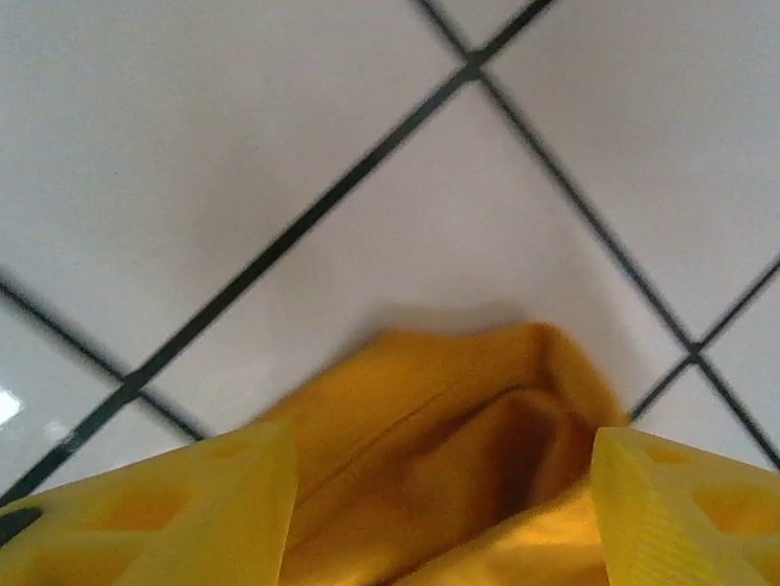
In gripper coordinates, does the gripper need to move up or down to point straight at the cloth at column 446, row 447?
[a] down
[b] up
a
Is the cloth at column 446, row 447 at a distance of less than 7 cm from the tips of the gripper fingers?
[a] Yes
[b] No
a
